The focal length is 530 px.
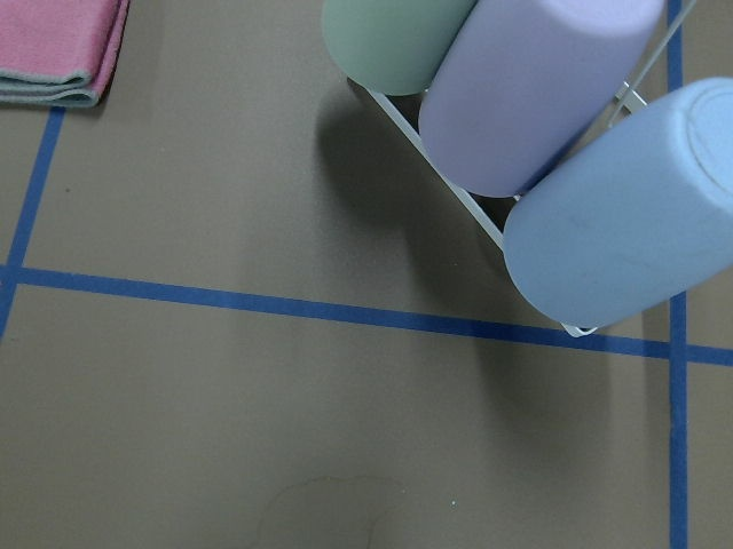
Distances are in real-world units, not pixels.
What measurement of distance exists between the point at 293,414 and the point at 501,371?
124 mm

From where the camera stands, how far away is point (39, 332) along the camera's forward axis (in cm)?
31.2

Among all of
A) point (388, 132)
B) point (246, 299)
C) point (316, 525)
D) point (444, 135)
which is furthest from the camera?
point (388, 132)

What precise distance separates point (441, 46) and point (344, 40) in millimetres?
50

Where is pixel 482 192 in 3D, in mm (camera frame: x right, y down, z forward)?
(59, -41, 271)

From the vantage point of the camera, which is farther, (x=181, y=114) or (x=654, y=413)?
(x=181, y=114)

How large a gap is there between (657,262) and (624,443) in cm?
15.9

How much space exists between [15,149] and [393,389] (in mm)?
283

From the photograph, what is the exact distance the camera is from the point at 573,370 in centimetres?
31.2

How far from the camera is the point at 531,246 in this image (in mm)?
239

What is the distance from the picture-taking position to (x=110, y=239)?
12.77 inches

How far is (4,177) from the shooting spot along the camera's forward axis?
0.332m

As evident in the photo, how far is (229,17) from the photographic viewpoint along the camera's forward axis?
0.358m

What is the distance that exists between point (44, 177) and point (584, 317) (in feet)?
1.070

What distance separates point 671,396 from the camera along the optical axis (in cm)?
30.9

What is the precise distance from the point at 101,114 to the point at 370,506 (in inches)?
11.60

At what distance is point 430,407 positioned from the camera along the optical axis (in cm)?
30.6

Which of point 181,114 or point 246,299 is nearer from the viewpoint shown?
point 246,299

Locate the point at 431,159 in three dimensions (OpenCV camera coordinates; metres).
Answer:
(0.033, -0.058, 0.271)

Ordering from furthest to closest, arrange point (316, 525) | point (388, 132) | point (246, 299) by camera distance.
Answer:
point (388, 132) → point (246, 299) → point (316, 525)

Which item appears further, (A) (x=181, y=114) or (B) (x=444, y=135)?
(A) (x=181, y=114)

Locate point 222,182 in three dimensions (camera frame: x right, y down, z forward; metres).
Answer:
(-0.091, -0.057, 0.333)

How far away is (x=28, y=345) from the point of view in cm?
31.0
